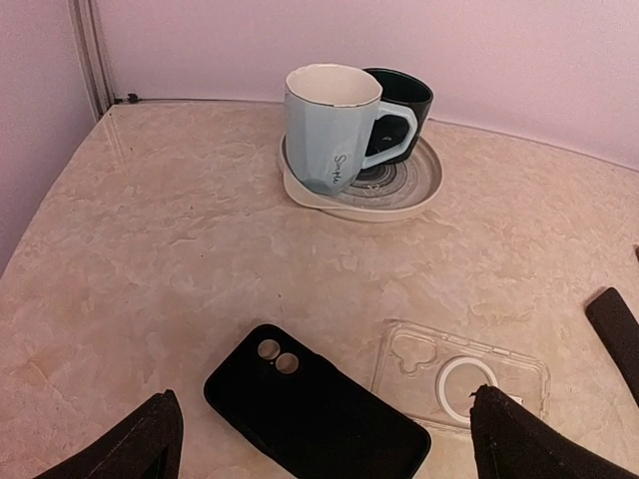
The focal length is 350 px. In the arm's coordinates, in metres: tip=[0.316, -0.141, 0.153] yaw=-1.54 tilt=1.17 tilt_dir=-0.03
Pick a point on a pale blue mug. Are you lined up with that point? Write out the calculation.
Pale blue mug: pixel (326, 145)
Where the gripper would land, going straight down: (299, 457)
Error right in the picture ≈ 0.014 m
Error up in the picture ≈ 0.224 m
Picture right, in the arm's axes = (cos(yaw), sin(yaw)) = (cos(-1.54), sin(-1.54)) = (0.031, -1.000)
Picture up, in the arm's axes = (-sin(yaw), cos(yaw)) = (1.000, 0.031)
Move = error right × picture right + error up × picture up = 0.014 × (0.031, -1.000) + 0.224 × (1.000, 0.031) = (0.224, -0.007) m
Goal = tip + move = (0.316, -0.141) + (0.224, -0.007) = (0.540, -0.148) m
Length of the move = √(0.224² + (-0.007)²) = 0.224 m
Lined up (within 0.02 m)? 0.224 ≥ 0.02, so no
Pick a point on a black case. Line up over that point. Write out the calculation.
Black case: pixel (310, 418)
Where the gripper would land, going straight down: (299, 457)
Error right in the picture ≈ 0.007 m
Error up in the picture ≈ 0.027 m
Picture right, in the arm's axes = (cos(yaw), sin(yaw)) = (cos(-1.54), sin(-1.54)) = (0.031, -1.000)
Picture up, in the arm's axes = (-sin(yaw), cos(yaw)) = (1.000, 0.031)
Move = error right × picture right + error up × picture up = 0.007 × (0.031, -1.000) + 0.027 × (1.000, 0.031) = (0.027, -0.006) m
Goal = tip + move = (0.316, -0.141) + (0.027, -0.006) = (0.343, -0.147) m
Length of the move = √(0.027² + (-0.006)²) = 0.028 m
Lined up before moving (within 0.02 m)? 0.028 ≥ 0.02, so no
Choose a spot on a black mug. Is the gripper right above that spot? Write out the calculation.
Black mug: pixel (404, 90)
Where the gripper would land, going straight down: (299, 457)
Error right in the picture ≈ 0.111 m
Error up in the picture ≈ 0.359 m
Picture right, in the arm's axes = (cos(yaw), sin(yaw)) = (cos(-1.54), sin(-1.54)) = (0.031, -1.000)
Picture up, in the arm's axes = (-sin(yaw), cos(yaw)) = (1.000, 0.031)
Move = error right × picture right + error up × picture up = 0.111 × (0.031, -1.000) + 0.359 × (1.000, 0.031) = (0.362, -0.100) m
Goal = tip + move = (0.316, -0.141) + (0.362, -0.100) = (0.678, -0.241) m
Length of the move = √(0.362² + (-0.100)²) = 0.376 m
Lined up (within 0.02 m)? 0.376 ≥ 0.02, so no
